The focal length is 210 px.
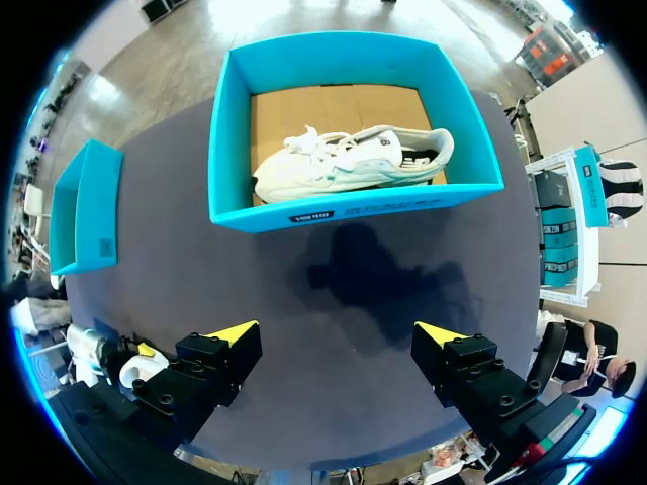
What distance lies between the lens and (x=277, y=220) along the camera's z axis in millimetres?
256

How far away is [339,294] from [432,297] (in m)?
0.171

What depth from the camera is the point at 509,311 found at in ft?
1.213

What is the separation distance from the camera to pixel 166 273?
322mm

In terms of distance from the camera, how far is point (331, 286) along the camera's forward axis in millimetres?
343

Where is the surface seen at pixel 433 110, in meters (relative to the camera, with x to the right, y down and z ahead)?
(0.191, -0.276, 0.330)

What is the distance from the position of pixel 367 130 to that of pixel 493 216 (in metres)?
0.334

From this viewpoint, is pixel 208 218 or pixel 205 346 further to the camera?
pixel 208 218

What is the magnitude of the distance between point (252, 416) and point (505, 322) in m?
0.621

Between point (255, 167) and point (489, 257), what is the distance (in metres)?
0.489

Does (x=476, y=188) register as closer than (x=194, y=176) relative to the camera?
Yes

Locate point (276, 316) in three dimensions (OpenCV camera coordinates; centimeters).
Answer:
(-10.4, 11.6, 33.7)

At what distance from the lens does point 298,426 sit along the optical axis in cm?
33.6

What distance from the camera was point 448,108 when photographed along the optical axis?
28.2cm

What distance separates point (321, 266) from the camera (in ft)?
1.123

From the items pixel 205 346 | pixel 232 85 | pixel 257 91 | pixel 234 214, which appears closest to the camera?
pixel 205 346

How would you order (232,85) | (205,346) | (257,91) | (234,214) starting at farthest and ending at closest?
(257,91), (232,85), (234,214), (205,346)

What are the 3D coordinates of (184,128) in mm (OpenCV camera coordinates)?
(-340, -266, 324)

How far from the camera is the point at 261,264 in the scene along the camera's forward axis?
0.336m

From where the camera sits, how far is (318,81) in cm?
32.2

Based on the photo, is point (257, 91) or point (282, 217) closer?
point (282, 217)

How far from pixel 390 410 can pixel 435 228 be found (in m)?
0.389

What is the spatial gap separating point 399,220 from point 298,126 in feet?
0.810
